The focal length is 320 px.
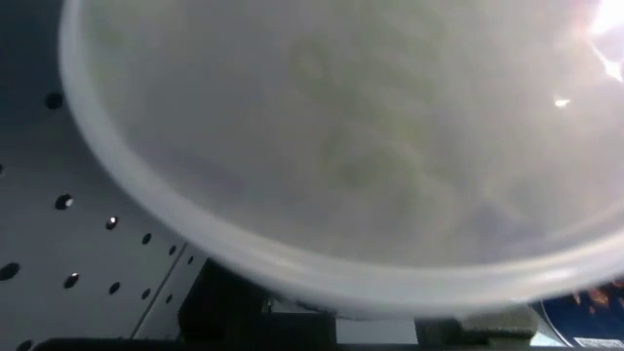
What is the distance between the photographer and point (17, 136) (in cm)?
8.5

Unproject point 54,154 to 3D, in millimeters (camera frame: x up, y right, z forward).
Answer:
(7, -79, 96)

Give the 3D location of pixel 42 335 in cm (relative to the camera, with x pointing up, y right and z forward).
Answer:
(-5.8, -10.0, 11.5)

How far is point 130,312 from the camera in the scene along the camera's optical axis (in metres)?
0.16

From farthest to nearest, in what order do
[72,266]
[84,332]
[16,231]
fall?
[84,332] > [72,266] > [16,231]

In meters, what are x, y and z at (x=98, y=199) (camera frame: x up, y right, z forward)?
(-0.008, -0.080, 0.118)

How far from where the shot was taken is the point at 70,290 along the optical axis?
0.391ft

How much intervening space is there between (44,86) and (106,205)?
5.0 cm

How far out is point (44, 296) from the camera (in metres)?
0.11

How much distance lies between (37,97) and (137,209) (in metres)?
0.06

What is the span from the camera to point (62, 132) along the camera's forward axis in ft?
0.32

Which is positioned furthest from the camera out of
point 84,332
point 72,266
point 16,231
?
point 84,332

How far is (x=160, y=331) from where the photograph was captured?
191 millimetres

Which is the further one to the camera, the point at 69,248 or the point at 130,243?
the point at 130,243

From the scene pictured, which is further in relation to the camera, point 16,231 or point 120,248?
point 120,248

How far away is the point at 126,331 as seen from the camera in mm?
160

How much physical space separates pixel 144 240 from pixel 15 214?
0.210ft

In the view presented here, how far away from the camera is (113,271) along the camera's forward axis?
137 millimetres

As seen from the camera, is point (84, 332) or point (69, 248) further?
point (84, 332)

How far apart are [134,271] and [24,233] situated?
0.197ft

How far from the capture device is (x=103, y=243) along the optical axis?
12.7 cm

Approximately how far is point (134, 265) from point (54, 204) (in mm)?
57

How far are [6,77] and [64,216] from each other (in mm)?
48
